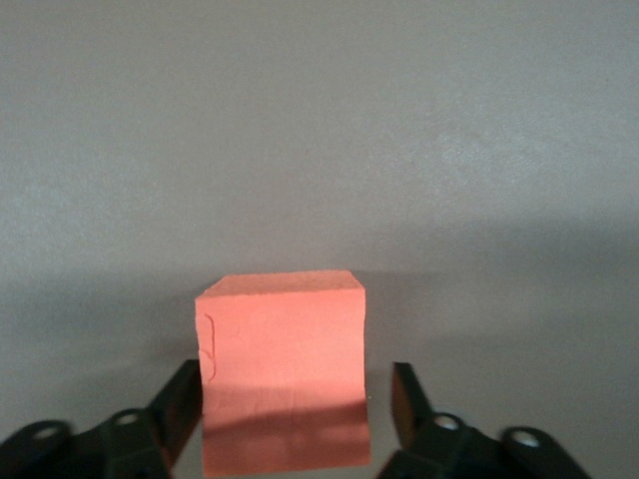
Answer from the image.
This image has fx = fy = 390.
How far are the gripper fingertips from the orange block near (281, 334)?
0.050 m
